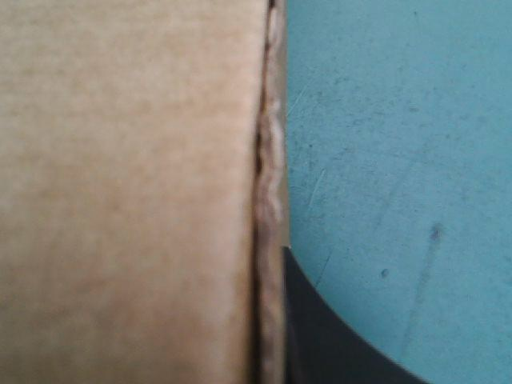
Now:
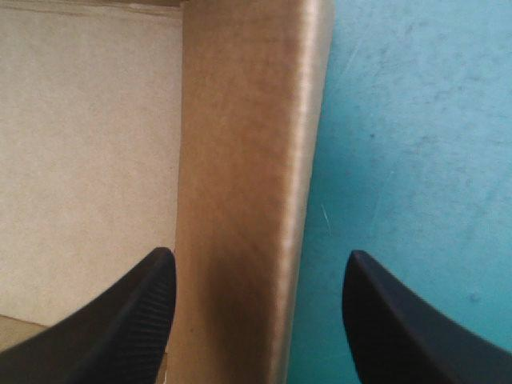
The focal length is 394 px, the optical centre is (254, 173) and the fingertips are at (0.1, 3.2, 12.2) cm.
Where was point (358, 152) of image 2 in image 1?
[300, 156]
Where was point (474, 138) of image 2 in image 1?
[379, 151]
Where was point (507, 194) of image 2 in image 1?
[404, 191]
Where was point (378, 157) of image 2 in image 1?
[314, 160]
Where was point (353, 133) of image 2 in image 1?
[298, 143]
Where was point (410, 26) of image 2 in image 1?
[337, 80]
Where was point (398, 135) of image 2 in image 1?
[328, 146]
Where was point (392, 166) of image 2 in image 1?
[323, 167]
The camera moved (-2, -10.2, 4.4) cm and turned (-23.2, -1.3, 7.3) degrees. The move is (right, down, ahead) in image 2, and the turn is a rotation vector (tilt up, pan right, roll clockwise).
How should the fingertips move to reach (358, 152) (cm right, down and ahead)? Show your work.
Match in image 1: (300, 156)
Lens distortion: small
With the camera's turn undone = (300, 156) rotated by (23.2, 1.3, -7.3) degrees = (301, -24)
Shift in y = -24 - 152 = -176 px
Pixels from centre = -24 - 173 = -197 px
Depth = (focal length * move down - pixels from centre * move ahead) / shift = (394 * (-10.2) - (-197) * 4.4) / (-176) = (-4018.8 - (-866.8)) / (-176) = -3152 / (-176) = 17.9 cm
Right of the camera = (x - centre x) * depth / focal length = (358 - 254) * 17.9 / 394 = 4.7 cm
Down from the camera = (y - centre y) * depth / focal length = (152 - 173) * 17.9 / 394 = -1.0 cm
Offset = (right, down, depth) - fingertips = (4.7, -1.0, 17.9) - (0.1, 3.2, 12.2) = (4.6, -4.2, 5.7) cm
Would the fingertips close on that exact spot? no
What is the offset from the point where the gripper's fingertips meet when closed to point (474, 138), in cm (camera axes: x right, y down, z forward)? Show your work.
Match in image 1: (379, 151)
Lens distortion: small
With the camera's turn undone = (379, 151) rotated by (23.2, 1.3, -7.3) degrees = (390, -43)
Shift in y = -43 - 138 = -181 px
Pixels from centre = -43 - 173 = -216 px
Depth = (focal length * move down - pixels from centre * move ahead) / shift = (394 * (-10.2) - (-216) * 4.4) / (-181) = (-4018.8 - (-950.4)) / (-181) = -3068.4 / (-181) = 17.0 cm
Right of the camera ≈ 9.3 cm
Down from the camera ≈ -1.5 cm
Offset = (right, down, depth) - fingertips = (9.3, -1.5, 17.0) - (0.1, 3.2, 12.2) = (9.2, -4.7, 4.8) cm
Would the fingertips close on that exact spot? no
